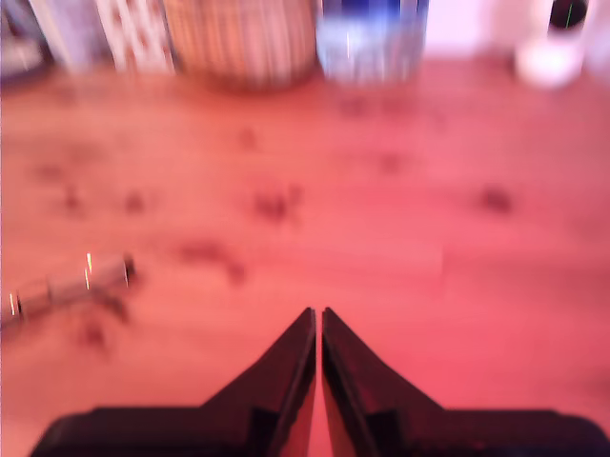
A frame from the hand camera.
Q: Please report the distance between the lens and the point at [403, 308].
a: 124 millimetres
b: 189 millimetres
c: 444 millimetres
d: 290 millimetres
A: d
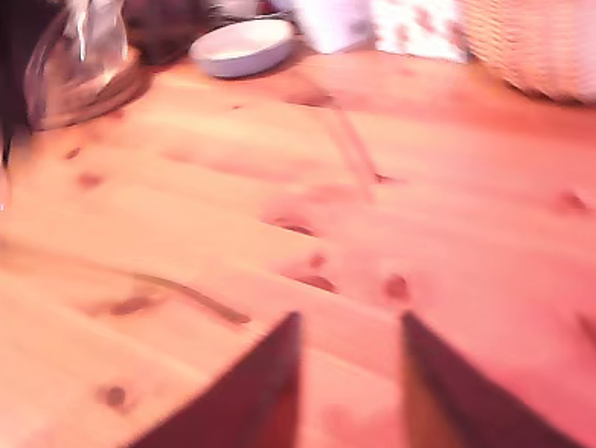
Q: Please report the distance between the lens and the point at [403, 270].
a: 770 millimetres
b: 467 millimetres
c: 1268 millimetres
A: b
